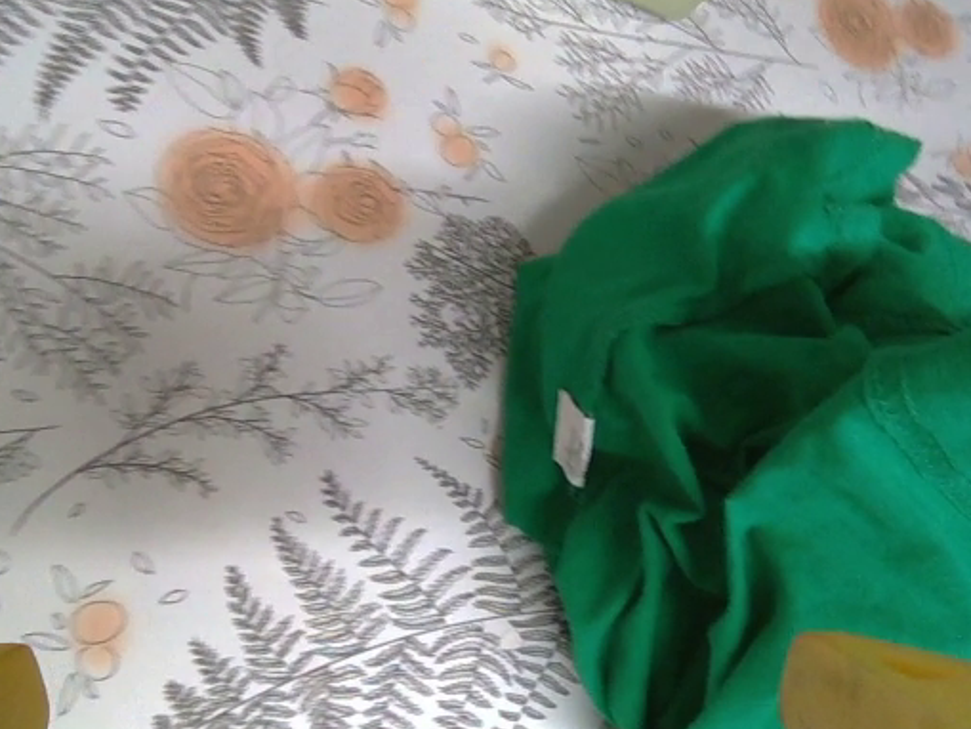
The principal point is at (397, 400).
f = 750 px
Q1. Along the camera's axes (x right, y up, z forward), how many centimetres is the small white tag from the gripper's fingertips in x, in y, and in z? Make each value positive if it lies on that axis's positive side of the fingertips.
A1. (4.6, 2.7, 10.5)

